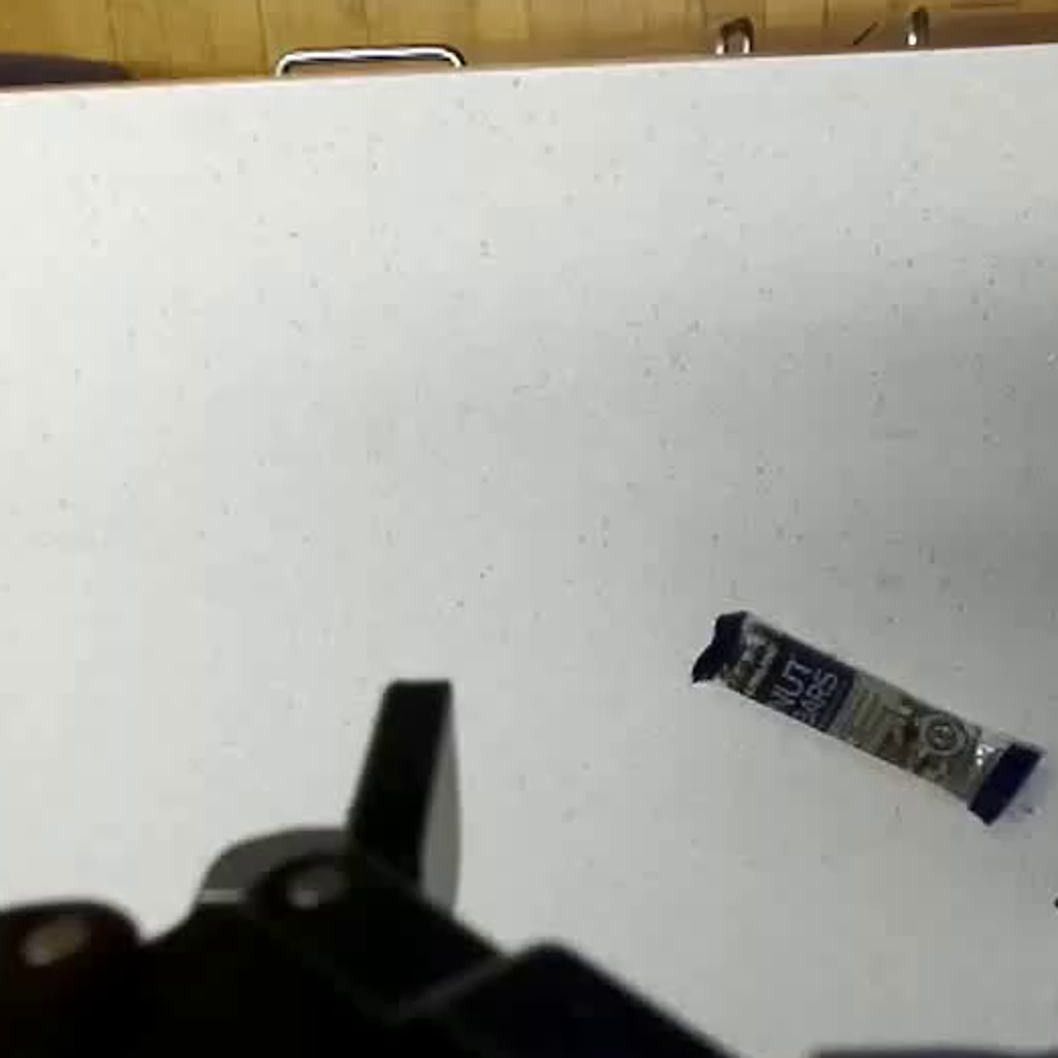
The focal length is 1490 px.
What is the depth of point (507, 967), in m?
0.10
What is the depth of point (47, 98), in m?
0.71
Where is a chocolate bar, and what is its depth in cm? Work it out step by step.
Position in the image: (864, 716)
Endpoints: (707, 643), (1021, 790)
Apparent size = sqrt((1021 - 707)^2 + (790 - 643)^2) = 347 px
Physical size ≈ 16.6 cm
Distance from the camera = focal length * physical size / apparent size = 1490 * 16.6 / 347 = 71.3 cm
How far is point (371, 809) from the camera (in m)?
0.13
